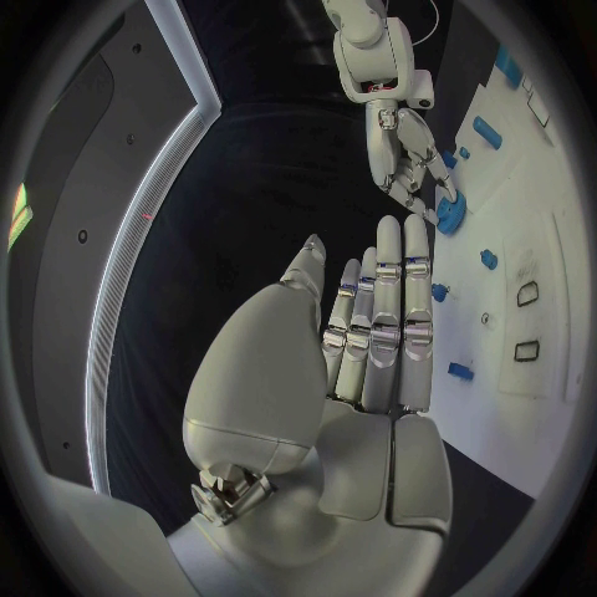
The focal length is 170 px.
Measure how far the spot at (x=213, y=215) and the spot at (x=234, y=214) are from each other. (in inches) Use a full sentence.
The actual distance between the spot at (x=213, y=215) and the spot at (x=234, y=214) is close to 4.9 inches.
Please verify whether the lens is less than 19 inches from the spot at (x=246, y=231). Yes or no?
no
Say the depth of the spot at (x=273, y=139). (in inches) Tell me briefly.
The scene depth at the spot at (x=273, y=139) is 29.1 inches.
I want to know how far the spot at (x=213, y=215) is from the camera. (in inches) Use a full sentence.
From the lens, the spot at (x=213, y=215) is about 28.2 inches away.
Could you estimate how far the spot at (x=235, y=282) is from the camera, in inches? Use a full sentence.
The photo places the spot at (x=235, y=282) at a depth of 25.5 inches.
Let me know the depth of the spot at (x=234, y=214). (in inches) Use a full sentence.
In camera coordinates, the spot at (x=234, y=214) has a depth of 27.5 inches.
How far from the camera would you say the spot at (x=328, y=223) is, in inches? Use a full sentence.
From the lens, the spot at (x=328, y=223) is about 24.9 inches away.
